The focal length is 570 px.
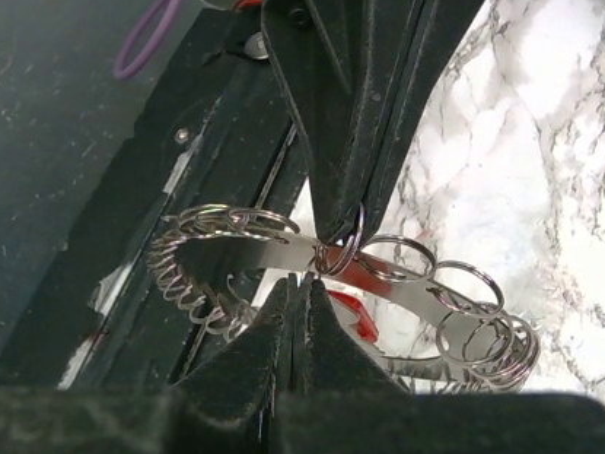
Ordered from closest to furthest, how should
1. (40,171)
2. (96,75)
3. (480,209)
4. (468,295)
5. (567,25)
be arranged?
(468,295)
(480,209)
(567,25)
(40,171)
(96,75)

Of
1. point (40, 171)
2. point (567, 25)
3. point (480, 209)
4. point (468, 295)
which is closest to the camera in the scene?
point (468, 295)

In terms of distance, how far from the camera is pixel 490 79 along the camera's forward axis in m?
0.41

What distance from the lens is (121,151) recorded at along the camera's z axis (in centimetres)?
45.1

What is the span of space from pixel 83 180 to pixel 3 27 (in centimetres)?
22.8

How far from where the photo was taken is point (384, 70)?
0.14m

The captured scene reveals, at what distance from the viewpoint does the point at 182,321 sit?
1.230 ft

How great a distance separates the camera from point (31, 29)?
54.6 cm

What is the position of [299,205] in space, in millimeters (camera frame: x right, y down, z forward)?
(-2, -15, 398)

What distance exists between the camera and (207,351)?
1.198 feet

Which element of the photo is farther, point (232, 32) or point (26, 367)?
point (232, 32)

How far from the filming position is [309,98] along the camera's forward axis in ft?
0.55

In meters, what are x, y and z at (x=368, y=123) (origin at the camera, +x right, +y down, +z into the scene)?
(0.016, -0.025, 0.137)

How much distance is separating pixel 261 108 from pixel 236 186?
70mm

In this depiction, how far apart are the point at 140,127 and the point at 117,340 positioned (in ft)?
0.57

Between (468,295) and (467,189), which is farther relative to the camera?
(467,189)

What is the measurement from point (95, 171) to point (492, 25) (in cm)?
32.8

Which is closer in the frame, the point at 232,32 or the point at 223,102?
the point at 223,102

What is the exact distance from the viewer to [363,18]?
0.13 meters

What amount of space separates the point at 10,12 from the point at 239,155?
1.047ft

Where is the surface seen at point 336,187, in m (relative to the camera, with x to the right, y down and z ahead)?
(0.009, -0.010, 0.146)

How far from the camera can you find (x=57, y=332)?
388 millimetres

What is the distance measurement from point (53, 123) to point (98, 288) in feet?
0.55
